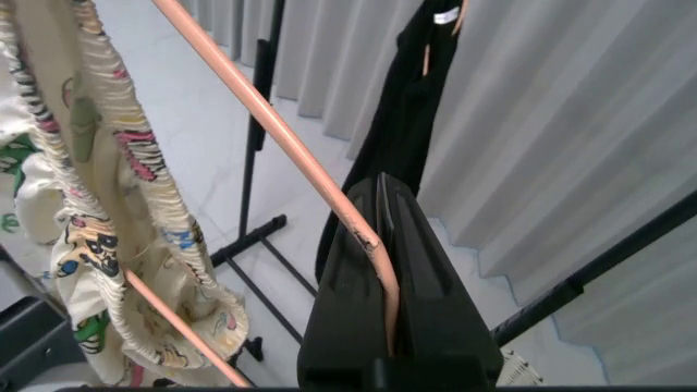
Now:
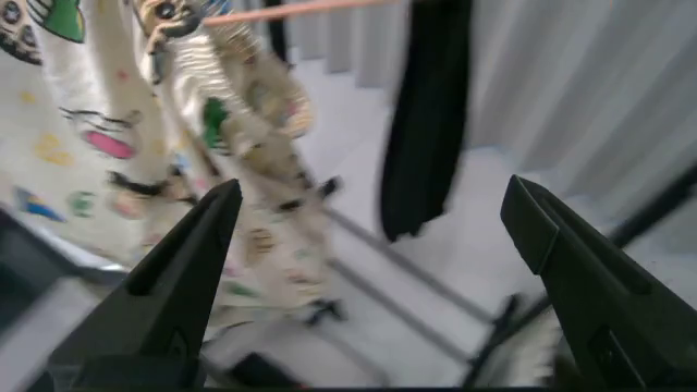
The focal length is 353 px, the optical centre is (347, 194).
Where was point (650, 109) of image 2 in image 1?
[566, 215]
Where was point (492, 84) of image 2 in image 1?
[444, 162]
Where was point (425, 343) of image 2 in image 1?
out of view
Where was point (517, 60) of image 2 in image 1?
[468, 147]
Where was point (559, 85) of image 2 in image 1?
[498, 177]
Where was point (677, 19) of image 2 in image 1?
[592, 148]
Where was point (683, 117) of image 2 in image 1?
[588, 227]
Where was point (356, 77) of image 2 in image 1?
[325, 125]
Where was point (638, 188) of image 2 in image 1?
[549, 281]
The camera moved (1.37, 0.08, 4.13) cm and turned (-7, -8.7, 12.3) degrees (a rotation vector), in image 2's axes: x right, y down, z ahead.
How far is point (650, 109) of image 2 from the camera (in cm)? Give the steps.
Same point in image 1: (566, 215)
Lens distortion: small
With the camera's turn undone = (566, 215) rotated by (7, 8.7, -12.3) degrees = (645, 113)
Disparity in x = 645 - 650 = -5 px, too small to triangulate
Depth ≈ 100.2 cm
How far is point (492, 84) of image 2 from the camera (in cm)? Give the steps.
Same point in image 1: (444, 162)
Lens distortion: small
With the camera's turn undone = (444, 162) rotated by (7, 8.7, -12.3) degrees = (492, 87)
Disparity in y = 87 - 84 = 3 px, too small to triangulate
Depth ≈ 123.9 cm
